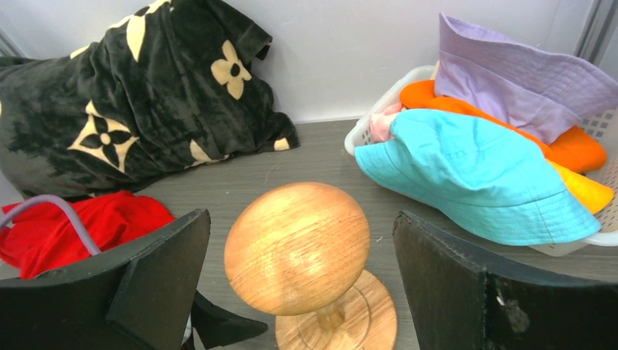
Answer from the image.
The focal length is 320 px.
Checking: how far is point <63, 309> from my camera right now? 6.0 centimetres
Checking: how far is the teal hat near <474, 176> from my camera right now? 33.7 centimetres
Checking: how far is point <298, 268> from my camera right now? 22.3 centimetres
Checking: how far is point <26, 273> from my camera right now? 55.5 centimetres
